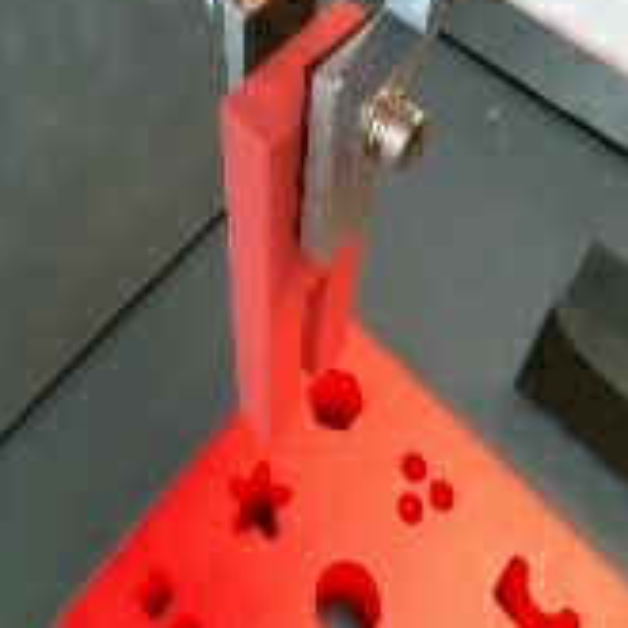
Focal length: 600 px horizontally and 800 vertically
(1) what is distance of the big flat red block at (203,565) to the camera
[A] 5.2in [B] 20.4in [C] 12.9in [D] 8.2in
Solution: C
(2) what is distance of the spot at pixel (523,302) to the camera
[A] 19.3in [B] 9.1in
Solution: A
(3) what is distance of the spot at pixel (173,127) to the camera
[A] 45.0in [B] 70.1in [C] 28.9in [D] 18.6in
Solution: D
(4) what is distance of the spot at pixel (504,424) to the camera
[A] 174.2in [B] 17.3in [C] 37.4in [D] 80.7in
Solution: B
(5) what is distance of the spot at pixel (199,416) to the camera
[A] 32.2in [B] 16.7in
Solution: B
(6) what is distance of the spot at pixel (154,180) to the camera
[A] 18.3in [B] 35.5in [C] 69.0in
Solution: A
